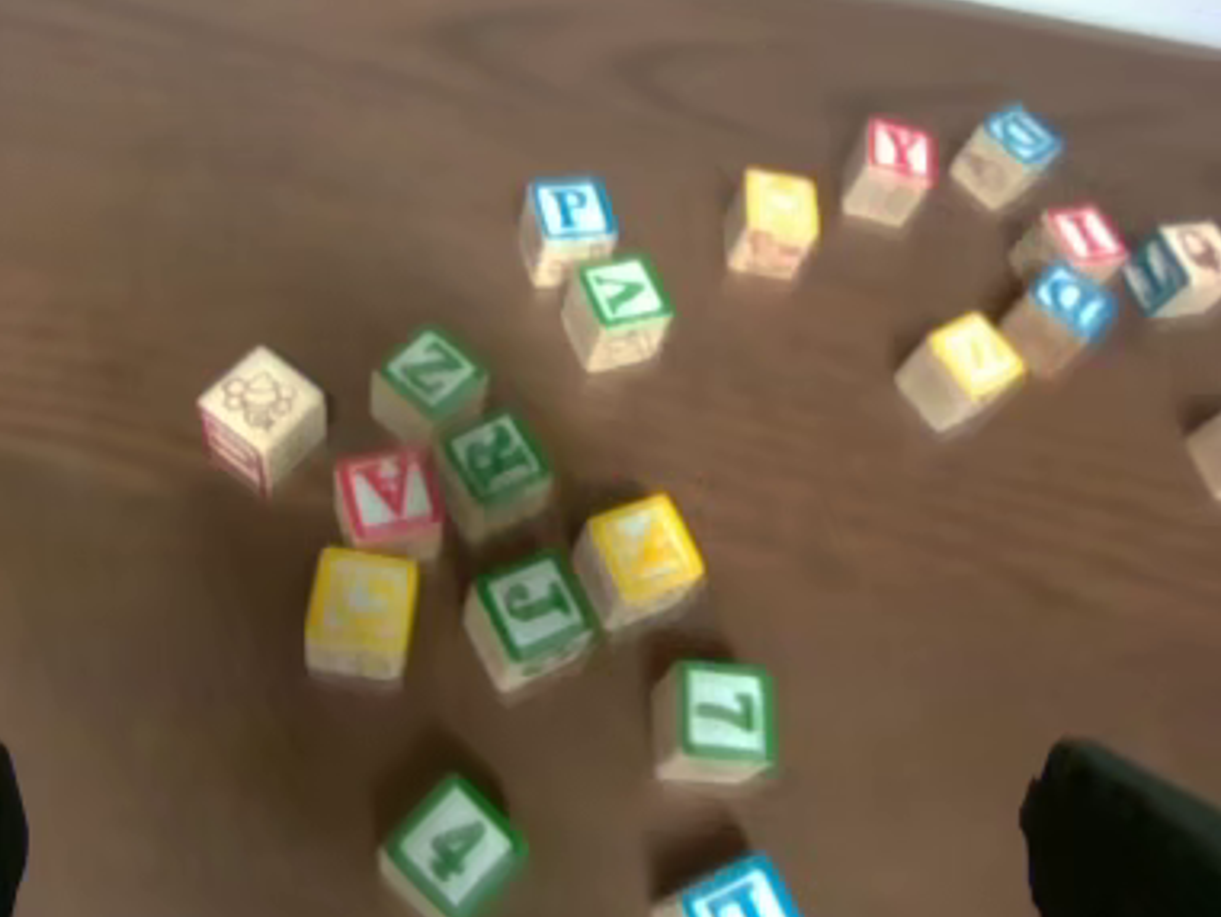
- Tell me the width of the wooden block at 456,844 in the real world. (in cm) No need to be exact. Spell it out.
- three centimetres
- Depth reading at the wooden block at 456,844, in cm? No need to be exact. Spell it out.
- twenty-eight centimetres
